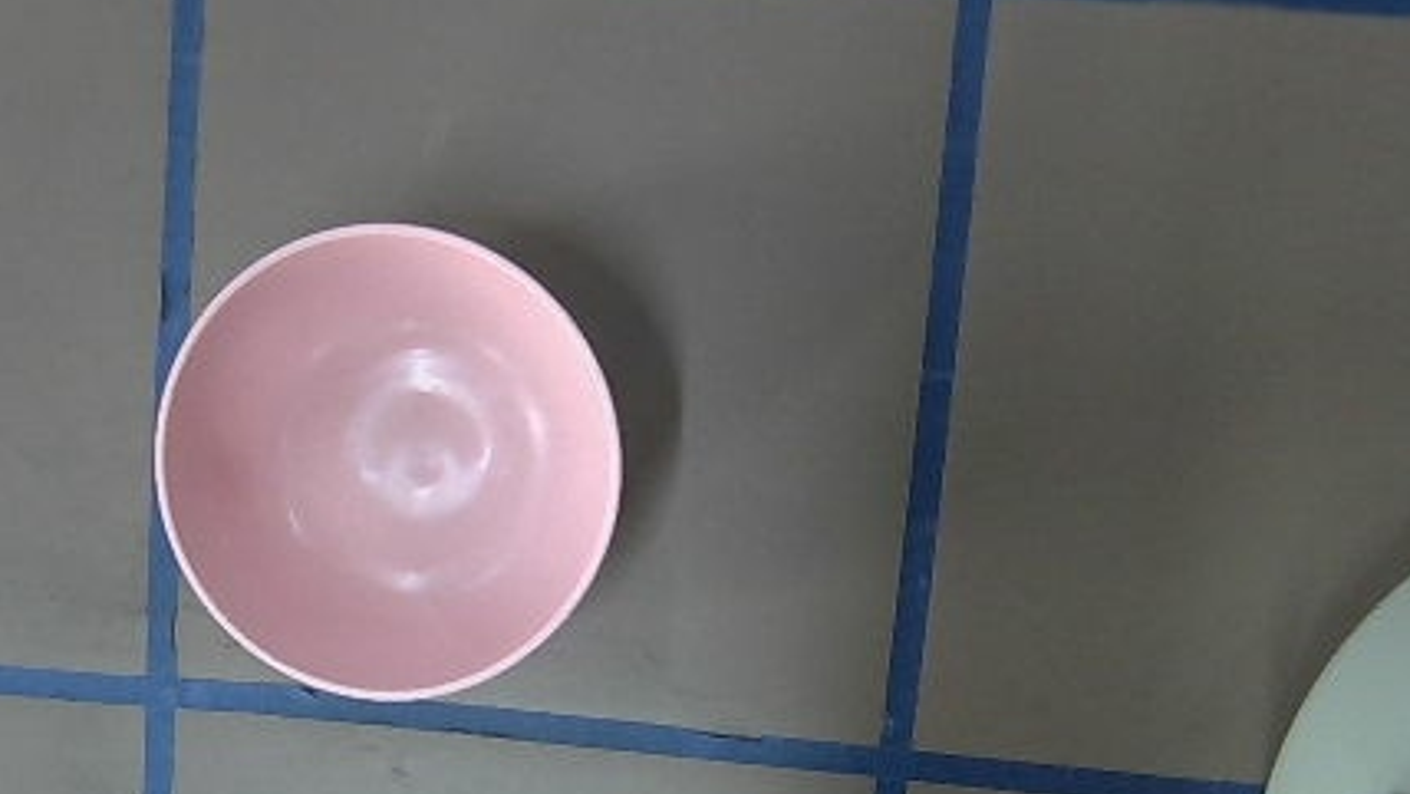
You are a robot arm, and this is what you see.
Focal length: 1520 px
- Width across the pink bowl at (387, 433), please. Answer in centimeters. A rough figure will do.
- about 13 cm
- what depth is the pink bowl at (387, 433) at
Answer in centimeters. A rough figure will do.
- about 48 cm
